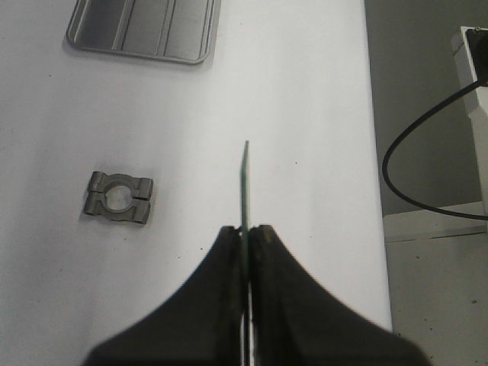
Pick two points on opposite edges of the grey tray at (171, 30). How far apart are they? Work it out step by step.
Actual size ≈ 14.9 cm
Edge pixels: (66, 32), (213, 32)
Size in the image = 213 - 66 = 147 px
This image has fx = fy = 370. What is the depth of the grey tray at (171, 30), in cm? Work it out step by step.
Distance = focal length * actual size / size in the image = 370 * 14.9 / 147 = 37.5 cm
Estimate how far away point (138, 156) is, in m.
0.346
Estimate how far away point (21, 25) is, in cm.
38.8
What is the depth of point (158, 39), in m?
0.397
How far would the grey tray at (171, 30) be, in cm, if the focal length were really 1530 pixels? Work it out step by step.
Distance = focal length * actual size / size in the image = 1530 * 14.9 / 147 = 155.1 cm
